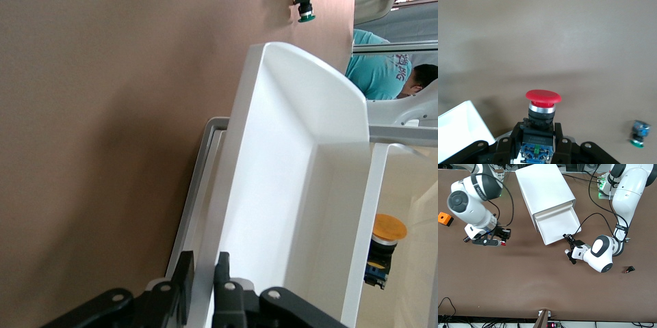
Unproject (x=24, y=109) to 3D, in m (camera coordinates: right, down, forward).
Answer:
(-0.142, -0.042, 0.190)

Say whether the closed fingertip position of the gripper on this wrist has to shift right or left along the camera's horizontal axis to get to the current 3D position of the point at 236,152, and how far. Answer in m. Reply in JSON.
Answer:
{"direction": "right", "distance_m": 0.019}

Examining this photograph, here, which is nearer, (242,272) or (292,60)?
(292,60)

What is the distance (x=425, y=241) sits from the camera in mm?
350

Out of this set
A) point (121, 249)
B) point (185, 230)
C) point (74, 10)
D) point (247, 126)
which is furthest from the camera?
point (185, 230)

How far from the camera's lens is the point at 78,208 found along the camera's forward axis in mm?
237

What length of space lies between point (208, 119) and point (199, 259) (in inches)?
10.34

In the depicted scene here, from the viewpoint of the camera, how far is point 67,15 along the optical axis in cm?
20.3

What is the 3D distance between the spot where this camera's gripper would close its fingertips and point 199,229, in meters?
0.190

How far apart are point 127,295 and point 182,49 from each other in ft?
0.920

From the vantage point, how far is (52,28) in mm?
197

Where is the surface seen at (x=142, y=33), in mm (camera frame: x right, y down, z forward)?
(-78, -134, 263)

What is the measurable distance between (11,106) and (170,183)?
7.22 inches

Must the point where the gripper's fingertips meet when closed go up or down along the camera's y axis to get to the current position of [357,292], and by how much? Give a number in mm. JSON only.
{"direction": "down", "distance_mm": 51}

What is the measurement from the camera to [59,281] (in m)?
0.233

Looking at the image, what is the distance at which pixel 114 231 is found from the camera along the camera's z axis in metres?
0.274

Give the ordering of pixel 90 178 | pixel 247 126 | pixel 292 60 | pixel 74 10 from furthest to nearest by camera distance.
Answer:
pixel 90 178 > pixel 74 10 > pixel 292 60 > pixel 247 126

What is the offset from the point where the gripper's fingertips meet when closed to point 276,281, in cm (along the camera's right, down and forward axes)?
(6.6, 5.3, 10.2)

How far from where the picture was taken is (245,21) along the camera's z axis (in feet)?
1.375

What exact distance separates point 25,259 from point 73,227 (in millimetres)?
41

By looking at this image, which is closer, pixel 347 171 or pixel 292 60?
pixel 292 60

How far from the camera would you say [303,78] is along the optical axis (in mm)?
198

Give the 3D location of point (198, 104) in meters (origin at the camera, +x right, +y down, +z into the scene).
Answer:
(-0.031, -0.084, 0.354)

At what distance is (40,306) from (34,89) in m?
0.179

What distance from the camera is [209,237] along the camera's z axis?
5.61 inches

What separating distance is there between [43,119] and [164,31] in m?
0.160

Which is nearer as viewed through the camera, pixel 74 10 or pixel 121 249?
pixel 74 10
